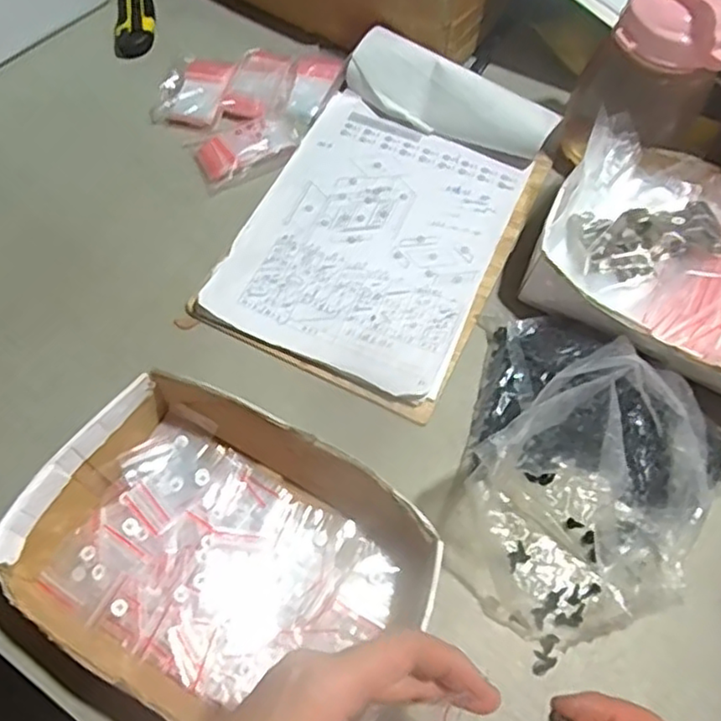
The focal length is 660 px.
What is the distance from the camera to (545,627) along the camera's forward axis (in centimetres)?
45.8

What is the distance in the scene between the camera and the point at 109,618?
1.421 ft

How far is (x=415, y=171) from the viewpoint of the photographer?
627 millimetres

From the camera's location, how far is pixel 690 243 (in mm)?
574

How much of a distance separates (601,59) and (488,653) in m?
0.508

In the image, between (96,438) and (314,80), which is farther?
(314,80)

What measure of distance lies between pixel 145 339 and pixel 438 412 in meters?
0.245

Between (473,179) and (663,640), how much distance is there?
1.358ft

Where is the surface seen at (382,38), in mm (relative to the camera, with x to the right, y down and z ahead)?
(21, -308, 637)

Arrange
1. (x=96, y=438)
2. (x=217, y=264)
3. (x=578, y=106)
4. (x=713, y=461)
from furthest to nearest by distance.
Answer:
(x=578, y=106) → (x=217, y=264) → (x=713, y=461) → (x=96, y=438)

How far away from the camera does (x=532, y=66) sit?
2.358 ft

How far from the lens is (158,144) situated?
625 millimetres

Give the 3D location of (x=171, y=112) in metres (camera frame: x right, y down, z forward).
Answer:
(-0.179, -0.235, 0.631)

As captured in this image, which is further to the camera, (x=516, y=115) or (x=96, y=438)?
(x=516, y=115)

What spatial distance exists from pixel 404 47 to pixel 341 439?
38.3 cm

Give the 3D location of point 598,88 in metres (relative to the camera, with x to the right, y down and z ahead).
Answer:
(0.215, -0.246, 0.601)

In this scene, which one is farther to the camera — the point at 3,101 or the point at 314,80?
the point at 314,80

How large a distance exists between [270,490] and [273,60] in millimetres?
436

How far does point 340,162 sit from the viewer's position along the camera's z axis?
624 mm

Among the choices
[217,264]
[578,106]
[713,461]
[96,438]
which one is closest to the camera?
[96,438]

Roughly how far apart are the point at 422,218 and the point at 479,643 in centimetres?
35.6

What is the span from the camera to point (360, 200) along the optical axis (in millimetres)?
607

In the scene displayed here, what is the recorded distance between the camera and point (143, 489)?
47.3 cm
